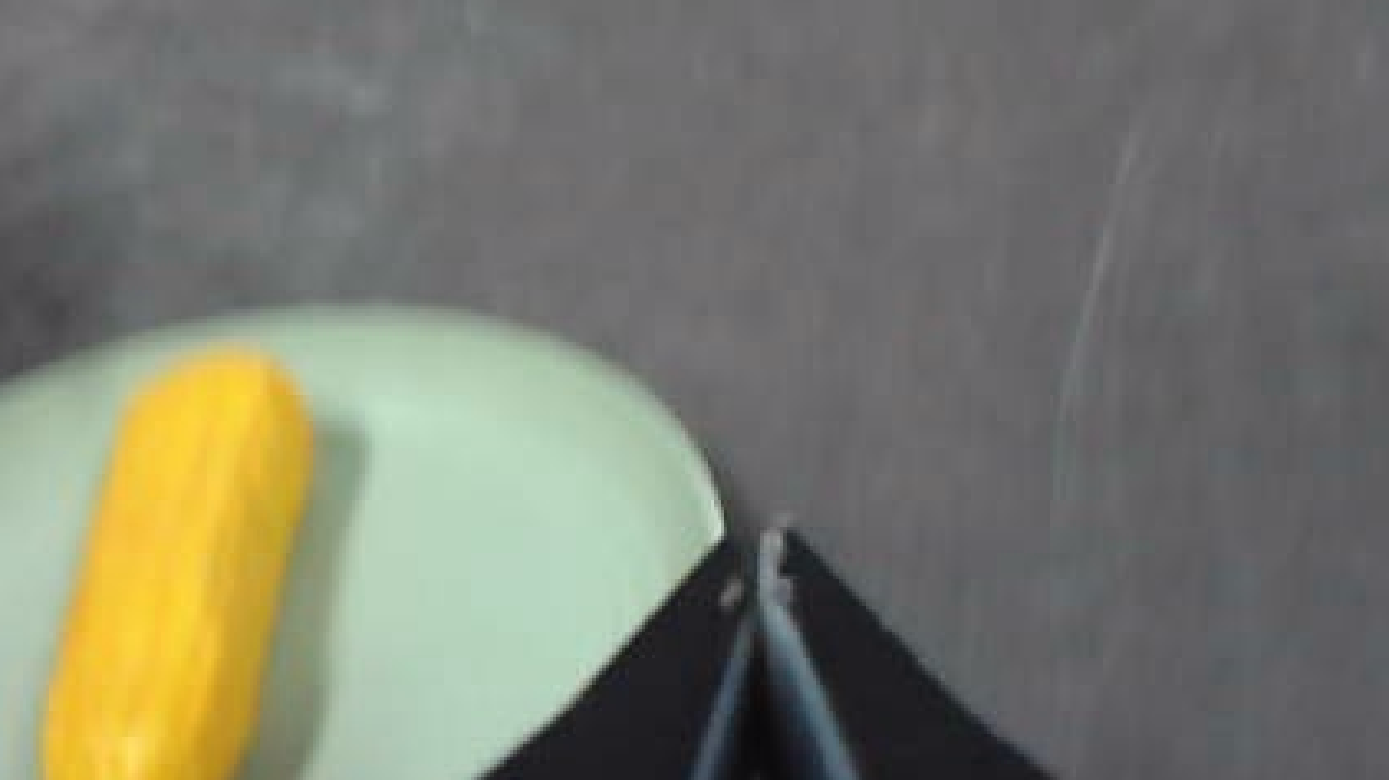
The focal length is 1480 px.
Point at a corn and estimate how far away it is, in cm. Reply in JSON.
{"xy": [153, 699], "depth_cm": 26.3}
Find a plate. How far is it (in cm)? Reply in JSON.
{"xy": [511, 501], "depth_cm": 35.1}
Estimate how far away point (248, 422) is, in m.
0.328
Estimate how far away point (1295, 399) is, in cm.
38.9
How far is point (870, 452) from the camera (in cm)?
37.5
